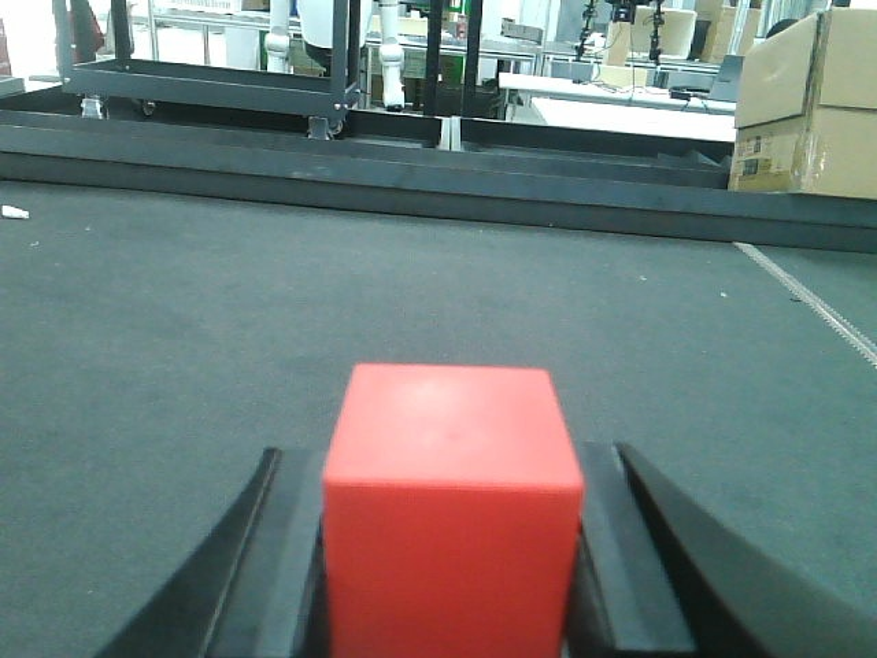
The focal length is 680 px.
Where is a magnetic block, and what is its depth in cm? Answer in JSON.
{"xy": [455, 485], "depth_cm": 8.3}
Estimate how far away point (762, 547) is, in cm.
44.5
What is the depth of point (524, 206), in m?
1.00
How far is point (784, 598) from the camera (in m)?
0.07
